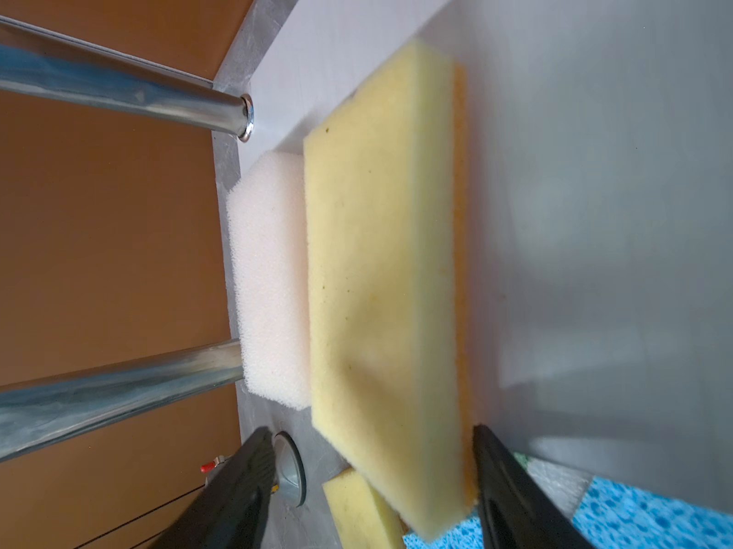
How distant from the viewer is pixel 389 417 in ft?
0.308

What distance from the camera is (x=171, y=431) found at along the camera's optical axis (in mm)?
499

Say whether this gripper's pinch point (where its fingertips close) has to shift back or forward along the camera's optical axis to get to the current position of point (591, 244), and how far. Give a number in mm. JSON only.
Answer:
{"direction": "back", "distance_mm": 22}

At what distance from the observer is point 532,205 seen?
8.3cm

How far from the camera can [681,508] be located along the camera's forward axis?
102 mm

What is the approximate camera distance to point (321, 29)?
0.148 m

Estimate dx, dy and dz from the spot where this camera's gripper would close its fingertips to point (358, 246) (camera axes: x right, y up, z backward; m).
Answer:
(-0.003, 0.057, -0.008)

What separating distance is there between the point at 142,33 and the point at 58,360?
1.424 feet

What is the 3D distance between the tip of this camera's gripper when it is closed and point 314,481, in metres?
0.277

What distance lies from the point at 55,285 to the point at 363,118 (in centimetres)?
52.9

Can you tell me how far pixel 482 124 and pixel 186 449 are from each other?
2.012 feet

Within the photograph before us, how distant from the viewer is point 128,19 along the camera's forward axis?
1.328 feet

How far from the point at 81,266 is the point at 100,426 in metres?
0.389

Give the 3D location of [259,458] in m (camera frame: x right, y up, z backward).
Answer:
(-0.029, -0.046, -0.085)

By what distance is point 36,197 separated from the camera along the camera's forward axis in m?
0.411

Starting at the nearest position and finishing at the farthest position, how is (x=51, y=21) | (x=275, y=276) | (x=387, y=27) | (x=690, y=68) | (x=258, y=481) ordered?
(x=690, y=68) → (x=258, y=481) → (x=387, y=27) → (x=275, y=276) → (x=51, y=21)

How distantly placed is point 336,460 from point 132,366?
0.194 m

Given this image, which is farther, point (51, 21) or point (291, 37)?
point (51, 21)

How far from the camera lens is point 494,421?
0.316 feet

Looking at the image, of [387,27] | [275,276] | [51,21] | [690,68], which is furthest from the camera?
[51,21]

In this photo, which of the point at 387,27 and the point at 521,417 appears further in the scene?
the point at 387,27

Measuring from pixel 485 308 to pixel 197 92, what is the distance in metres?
0.218

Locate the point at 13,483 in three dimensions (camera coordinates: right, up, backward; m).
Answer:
(-0.434, -0.241, -0.394)

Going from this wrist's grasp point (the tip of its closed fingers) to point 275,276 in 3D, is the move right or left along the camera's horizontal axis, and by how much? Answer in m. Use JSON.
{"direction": "left", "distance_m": 0.044}

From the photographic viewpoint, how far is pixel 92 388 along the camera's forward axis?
0.155 meters

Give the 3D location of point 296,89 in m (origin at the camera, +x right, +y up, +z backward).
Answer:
(-0.039, 0.097, -0.170)

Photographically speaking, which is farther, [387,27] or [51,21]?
[51,21]
